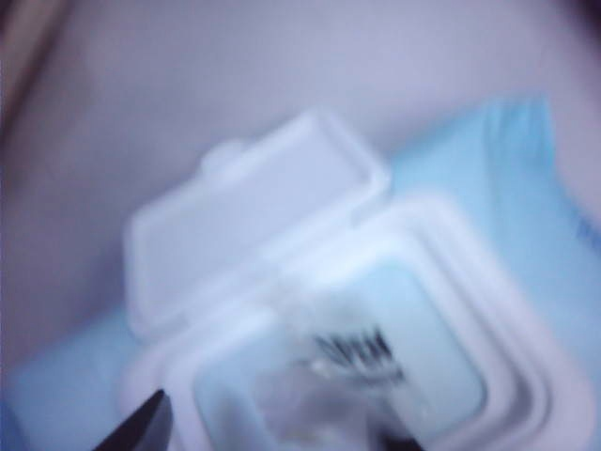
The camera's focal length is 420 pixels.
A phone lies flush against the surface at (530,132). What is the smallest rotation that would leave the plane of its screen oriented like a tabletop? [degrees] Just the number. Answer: 38
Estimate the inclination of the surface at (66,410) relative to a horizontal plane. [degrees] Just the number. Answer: 17
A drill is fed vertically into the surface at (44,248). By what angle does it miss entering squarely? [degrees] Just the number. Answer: 0
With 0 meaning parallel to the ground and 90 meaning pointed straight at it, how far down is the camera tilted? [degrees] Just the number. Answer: 72
